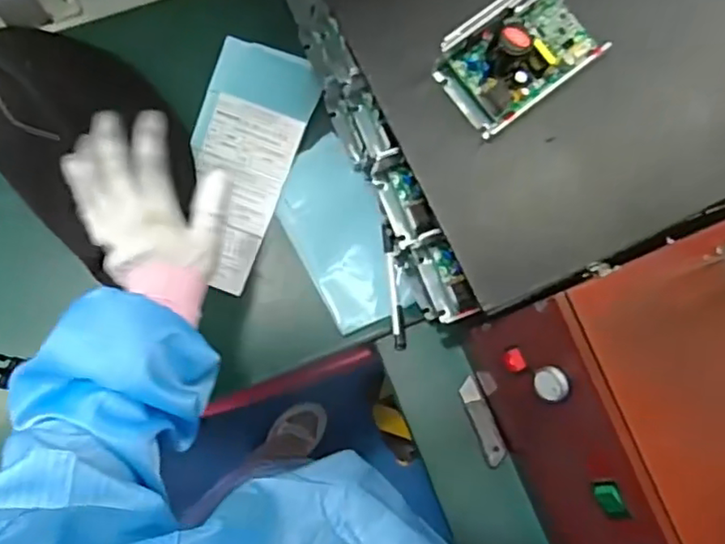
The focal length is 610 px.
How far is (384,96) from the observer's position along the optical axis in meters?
0.493

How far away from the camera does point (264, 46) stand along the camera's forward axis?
24.72 inches

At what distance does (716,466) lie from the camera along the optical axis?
43.3 cm

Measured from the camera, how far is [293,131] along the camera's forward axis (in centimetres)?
60.3

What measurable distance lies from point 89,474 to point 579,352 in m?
0.337

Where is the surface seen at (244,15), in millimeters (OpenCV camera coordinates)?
(-119, -258, 634)

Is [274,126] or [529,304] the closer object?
[529,304]

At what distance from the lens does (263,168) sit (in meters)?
0.601

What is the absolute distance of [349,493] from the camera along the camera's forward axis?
0.395 meters

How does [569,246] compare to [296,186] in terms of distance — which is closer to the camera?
[569,246]

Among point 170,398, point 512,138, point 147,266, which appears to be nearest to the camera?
point 170,398

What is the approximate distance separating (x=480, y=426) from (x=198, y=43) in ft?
1.523

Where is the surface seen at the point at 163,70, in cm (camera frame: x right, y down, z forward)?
(-19.2, -19.4, 60.2)

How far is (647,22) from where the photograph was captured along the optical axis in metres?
0.520

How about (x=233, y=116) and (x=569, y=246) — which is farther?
(x=233, y=116)

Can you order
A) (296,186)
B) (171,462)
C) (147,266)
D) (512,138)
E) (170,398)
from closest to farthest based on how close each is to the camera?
(170,398) < (147,266) < (512,138) < (296,186) < (171,462)

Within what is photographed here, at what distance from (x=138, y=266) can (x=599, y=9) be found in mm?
425

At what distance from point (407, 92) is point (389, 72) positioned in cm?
2.1

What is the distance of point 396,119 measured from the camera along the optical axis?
0.490 metres

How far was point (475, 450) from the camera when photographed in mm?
574

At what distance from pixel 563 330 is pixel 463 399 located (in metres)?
0.153

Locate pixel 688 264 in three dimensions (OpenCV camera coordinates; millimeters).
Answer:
(239, -5, 451)

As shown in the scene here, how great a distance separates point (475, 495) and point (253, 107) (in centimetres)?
43.0
